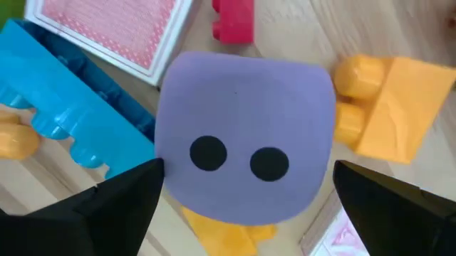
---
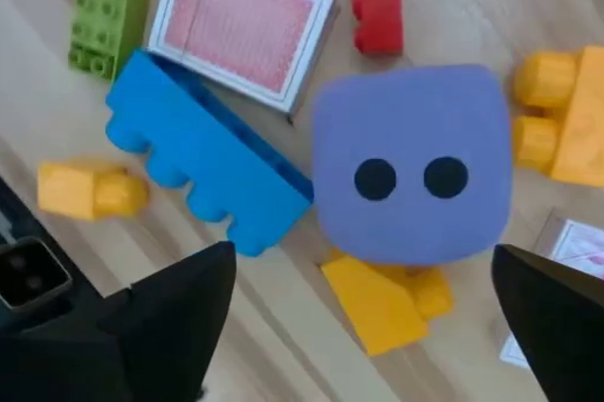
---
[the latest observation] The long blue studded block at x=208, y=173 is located 0.137m from the end effector's fingertips.
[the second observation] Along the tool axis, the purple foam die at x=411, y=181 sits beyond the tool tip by 0.047m.
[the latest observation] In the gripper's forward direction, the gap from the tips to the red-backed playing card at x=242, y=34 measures 0.129m.
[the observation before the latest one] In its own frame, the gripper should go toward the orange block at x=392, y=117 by 0.090m right and 0.013m up.
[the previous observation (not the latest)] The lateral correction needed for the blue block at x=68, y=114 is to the left.
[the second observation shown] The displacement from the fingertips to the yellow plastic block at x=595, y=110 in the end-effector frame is 0.112m right, 0.031m up and 0.082m forward.
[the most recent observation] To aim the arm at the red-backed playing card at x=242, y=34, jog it 0.059m left and 0.065m up.
